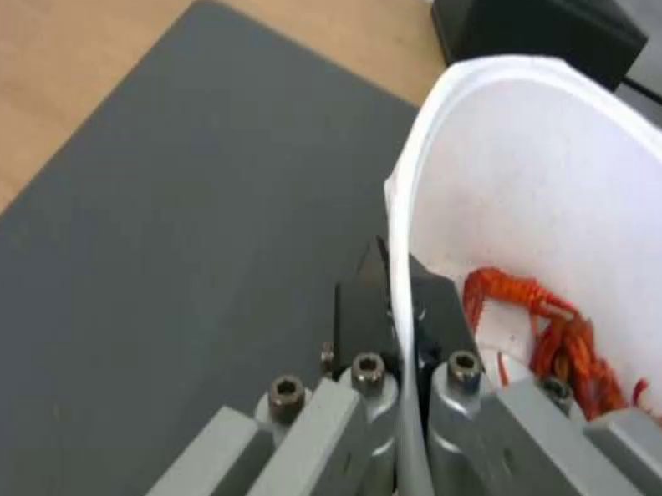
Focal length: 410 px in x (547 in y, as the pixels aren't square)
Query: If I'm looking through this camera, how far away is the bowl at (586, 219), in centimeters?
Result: 21.5 cm
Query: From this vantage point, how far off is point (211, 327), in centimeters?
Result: 20.2 cm
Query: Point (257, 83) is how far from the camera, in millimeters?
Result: 322 mm
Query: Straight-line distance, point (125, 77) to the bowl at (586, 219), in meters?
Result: 0.292 m
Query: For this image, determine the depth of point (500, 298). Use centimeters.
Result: 22.3 cm
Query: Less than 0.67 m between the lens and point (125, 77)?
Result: yes
